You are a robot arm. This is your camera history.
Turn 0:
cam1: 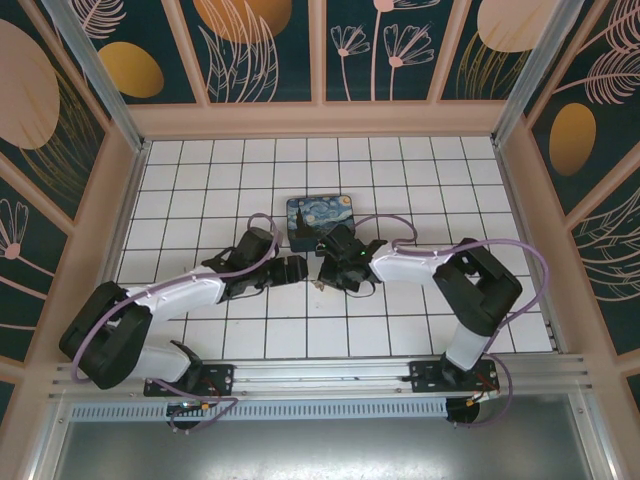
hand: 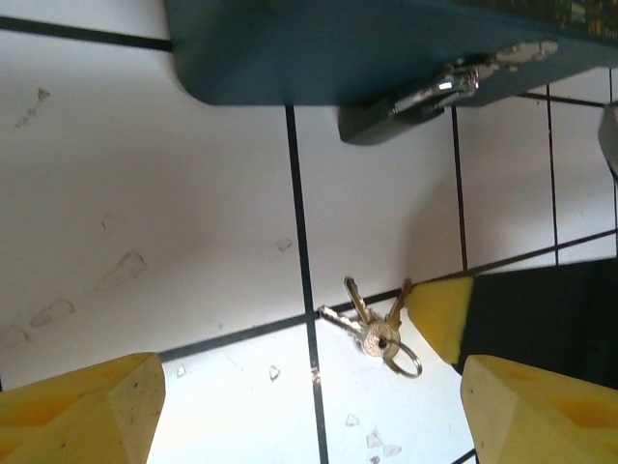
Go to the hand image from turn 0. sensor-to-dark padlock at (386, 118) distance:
139 millimetres
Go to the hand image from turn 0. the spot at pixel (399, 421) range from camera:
179 millimetres
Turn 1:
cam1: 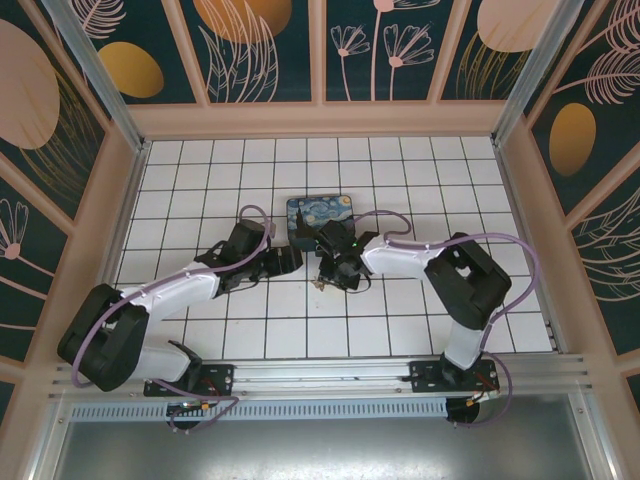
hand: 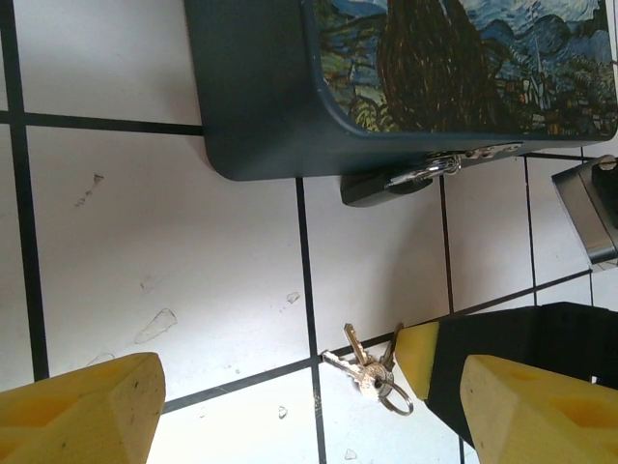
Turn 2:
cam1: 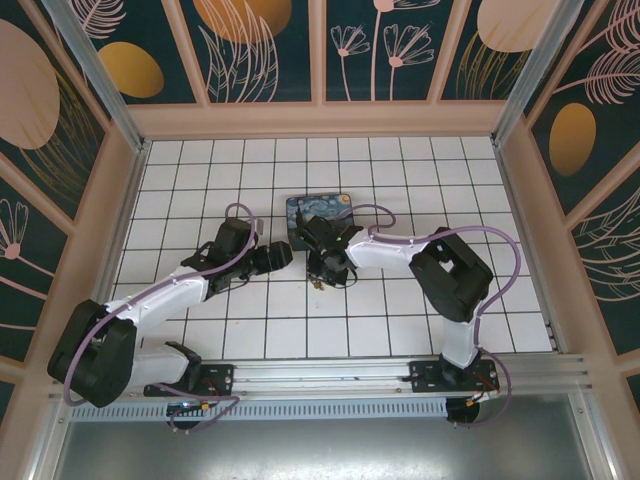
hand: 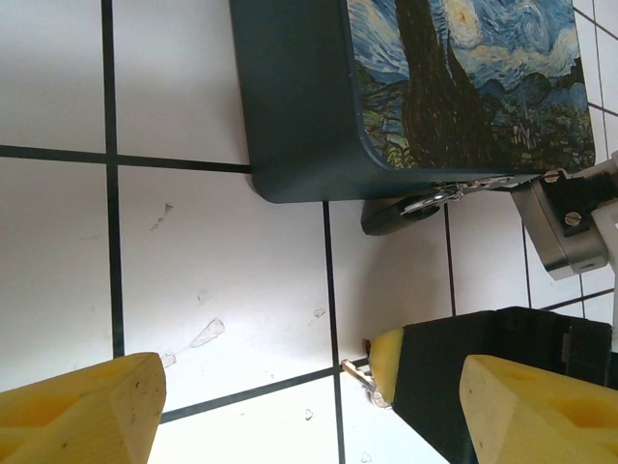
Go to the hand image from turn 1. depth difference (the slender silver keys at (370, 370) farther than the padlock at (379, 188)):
27 millimetres
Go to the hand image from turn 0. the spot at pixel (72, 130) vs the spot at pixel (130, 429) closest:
the spot at pixel (130, 429)
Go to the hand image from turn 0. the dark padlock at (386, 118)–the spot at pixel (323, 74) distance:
33 millimetres
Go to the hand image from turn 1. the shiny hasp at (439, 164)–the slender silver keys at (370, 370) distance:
104 millimetres
